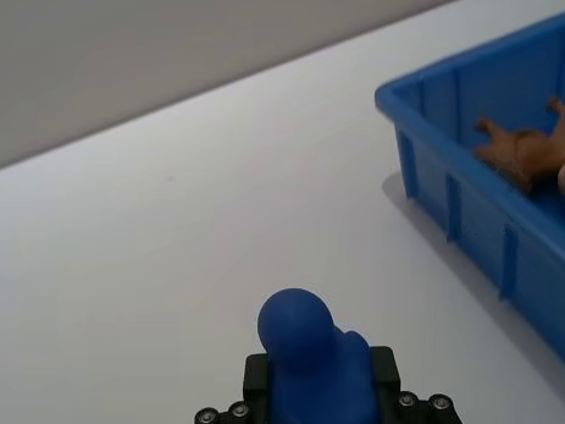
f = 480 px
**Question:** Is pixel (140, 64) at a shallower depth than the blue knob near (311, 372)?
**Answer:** No

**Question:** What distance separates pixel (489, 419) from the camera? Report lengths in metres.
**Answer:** About 0.18 metres

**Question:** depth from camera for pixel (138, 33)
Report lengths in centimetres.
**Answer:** About 45 centimetres

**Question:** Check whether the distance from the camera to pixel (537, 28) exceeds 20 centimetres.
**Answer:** Yes

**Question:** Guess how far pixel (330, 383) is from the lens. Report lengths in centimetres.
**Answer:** About 16 centimetres

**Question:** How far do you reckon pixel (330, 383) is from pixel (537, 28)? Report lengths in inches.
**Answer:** About 9 inches

